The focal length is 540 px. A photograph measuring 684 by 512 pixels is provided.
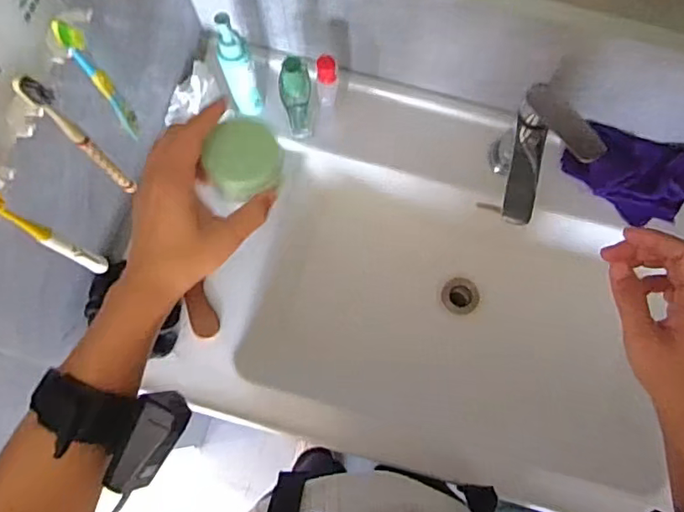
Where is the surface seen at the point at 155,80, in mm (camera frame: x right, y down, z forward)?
(-241, -227, 727)

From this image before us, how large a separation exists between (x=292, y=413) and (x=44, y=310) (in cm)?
29.8

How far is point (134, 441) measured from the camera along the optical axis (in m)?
0.362

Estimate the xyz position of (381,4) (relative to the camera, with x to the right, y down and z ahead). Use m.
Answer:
(0.045, -0.284, 0.620)

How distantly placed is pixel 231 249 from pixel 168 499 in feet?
3.549

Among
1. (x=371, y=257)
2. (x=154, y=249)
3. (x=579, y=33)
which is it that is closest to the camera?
(x=154, y=249)

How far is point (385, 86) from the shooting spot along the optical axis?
2.486 feet

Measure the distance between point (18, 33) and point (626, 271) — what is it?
0.435 m

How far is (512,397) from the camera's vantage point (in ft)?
2.601

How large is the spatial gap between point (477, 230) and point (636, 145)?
0.233 meters

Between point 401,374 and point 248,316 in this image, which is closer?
point 248,316

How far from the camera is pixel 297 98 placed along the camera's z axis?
0.648 metres

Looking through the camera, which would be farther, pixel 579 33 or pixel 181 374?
pixel 181 374

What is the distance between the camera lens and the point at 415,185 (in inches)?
31.50

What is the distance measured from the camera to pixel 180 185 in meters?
0.370

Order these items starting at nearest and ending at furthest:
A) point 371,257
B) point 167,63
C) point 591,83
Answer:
1. point 591,83
2. point 167,63
3. point 371,257

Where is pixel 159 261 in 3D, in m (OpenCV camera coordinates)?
(-0.122, 0.004, 0.372)

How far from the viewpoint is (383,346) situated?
34.08 inches

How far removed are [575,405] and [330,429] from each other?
342 mm

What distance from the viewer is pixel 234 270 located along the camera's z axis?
0.683 m

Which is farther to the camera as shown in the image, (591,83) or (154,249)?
(591,83)

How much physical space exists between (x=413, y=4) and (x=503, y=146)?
21.2 centimetres

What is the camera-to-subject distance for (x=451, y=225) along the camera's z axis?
805mm
